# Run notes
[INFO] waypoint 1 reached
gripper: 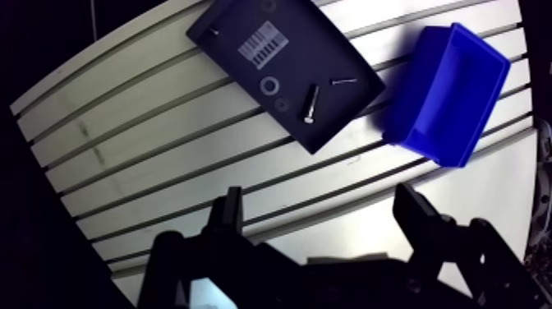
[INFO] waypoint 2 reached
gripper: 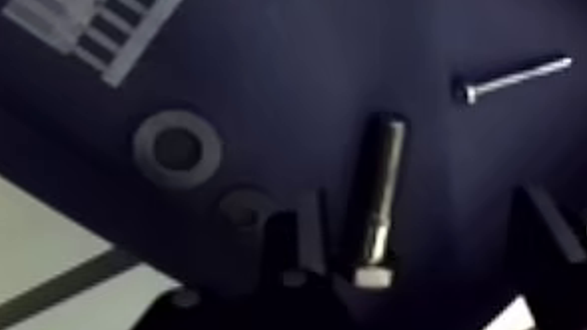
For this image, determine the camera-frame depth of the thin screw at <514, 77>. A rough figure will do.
19 cm
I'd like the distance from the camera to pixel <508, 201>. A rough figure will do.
22 cm
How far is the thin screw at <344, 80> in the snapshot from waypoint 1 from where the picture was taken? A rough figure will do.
37 cm
